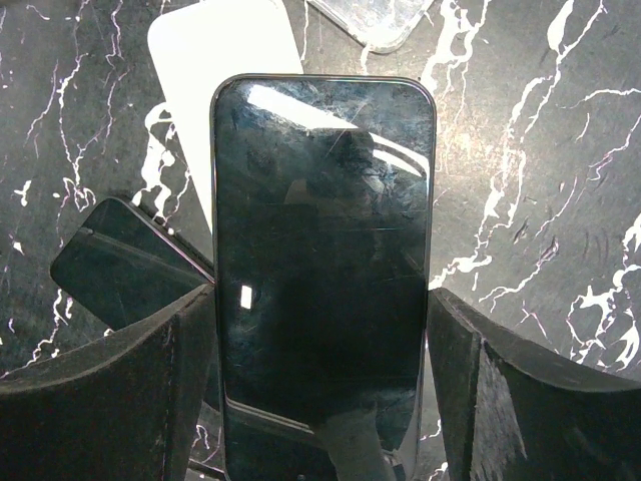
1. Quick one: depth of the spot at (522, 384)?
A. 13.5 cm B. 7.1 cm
B
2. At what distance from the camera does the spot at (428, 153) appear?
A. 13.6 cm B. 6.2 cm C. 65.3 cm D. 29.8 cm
A
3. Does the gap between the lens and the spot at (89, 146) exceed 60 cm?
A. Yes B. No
B
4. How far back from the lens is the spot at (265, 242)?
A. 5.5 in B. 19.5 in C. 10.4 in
A
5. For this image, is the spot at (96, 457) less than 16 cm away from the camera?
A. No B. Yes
B
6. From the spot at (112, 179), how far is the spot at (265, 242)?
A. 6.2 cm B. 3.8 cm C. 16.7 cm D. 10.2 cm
C
